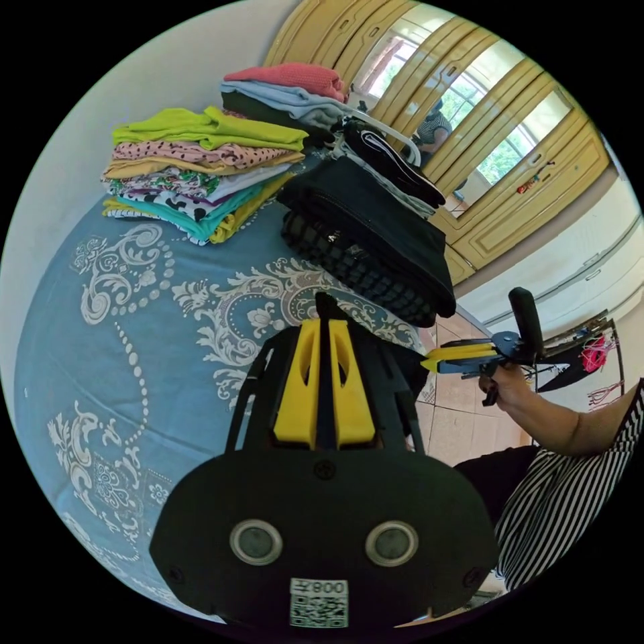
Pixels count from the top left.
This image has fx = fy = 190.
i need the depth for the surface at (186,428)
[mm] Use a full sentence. The surface at (186,428) is at a depth of 248 mm.
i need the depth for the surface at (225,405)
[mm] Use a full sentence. The surface at (225,405) is at a depth of 287 mm.
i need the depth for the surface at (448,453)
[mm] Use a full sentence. The surface at (448,453) is at a depth of 1273 mm.
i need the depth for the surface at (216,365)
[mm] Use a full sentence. The surface at (216,365) is at a depth of 302 mm.
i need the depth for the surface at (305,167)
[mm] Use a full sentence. The surface at (305,167) is at a depth of 619 mm.
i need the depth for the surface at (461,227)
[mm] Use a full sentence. The surface at (461,227) is at a depth of 1110 mm.
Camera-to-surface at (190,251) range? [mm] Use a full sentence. The camera is separated from the surface at (190,251) by 346 mm.
